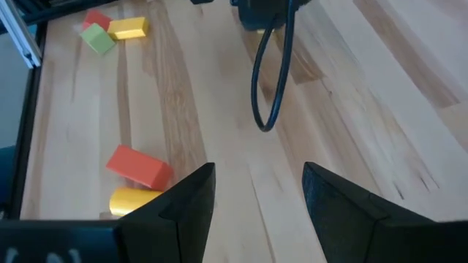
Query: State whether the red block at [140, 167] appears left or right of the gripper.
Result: Left.
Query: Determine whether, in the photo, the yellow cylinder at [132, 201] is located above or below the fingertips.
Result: Below.
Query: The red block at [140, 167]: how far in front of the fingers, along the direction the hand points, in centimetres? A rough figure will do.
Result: 13 centimetres.
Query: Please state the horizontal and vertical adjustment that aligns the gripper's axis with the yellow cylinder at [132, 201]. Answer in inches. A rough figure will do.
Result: Left: 5 inches, down: 4 inches.
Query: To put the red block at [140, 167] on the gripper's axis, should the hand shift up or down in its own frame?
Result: Down.
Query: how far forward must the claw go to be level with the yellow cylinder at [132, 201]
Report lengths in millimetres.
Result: 105 millimetres.
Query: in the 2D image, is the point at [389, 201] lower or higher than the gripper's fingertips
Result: Lower.
